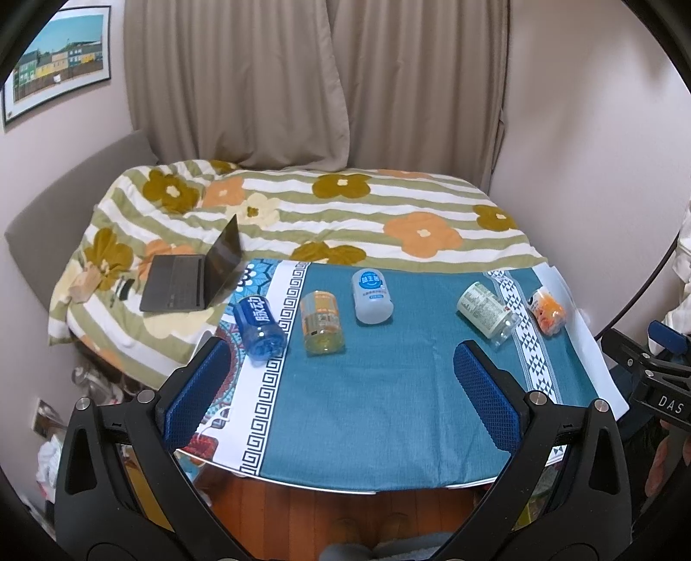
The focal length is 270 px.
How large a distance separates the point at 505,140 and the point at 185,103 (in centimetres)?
183.4

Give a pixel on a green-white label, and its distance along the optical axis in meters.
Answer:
(486, 315), 0.381 meters

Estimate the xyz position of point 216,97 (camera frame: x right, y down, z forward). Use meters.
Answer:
(-0.701, -0.928, 1.133)

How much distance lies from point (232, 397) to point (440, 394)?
298mm

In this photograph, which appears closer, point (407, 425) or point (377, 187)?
point (407, 425)

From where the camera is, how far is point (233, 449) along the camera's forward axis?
0.263 meters

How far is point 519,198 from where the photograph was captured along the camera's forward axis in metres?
1.134

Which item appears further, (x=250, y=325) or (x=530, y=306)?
(x=530, y=306)

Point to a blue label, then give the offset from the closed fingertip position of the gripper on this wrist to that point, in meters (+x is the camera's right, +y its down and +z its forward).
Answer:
(372, 297), offset (0.043, 0.013, 0.268)

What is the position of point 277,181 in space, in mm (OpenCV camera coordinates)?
(-317, -402, 1207)

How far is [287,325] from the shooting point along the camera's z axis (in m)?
0.426

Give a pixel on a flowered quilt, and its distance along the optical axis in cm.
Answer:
(346,216), 101.6 cm

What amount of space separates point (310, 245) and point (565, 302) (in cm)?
76.5

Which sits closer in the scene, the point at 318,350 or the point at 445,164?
the point at 318,350

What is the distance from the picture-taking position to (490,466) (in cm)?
23.7

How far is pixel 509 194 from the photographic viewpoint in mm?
1220

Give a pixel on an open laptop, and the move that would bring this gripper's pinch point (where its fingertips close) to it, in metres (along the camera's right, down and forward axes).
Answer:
(194, 272), offset (-0.497, -0.011, 0.664)

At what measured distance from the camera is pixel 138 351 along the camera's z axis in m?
0.587

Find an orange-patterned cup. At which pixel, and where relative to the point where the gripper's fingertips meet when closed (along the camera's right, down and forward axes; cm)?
[547, 312], offset (37.7, 5.2, 25.0)

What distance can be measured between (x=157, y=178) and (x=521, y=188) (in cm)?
180.2

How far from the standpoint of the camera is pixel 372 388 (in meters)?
0.346

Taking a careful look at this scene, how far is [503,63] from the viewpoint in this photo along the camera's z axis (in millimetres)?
964

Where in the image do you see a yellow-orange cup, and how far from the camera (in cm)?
(322, 329), 35.7 cm
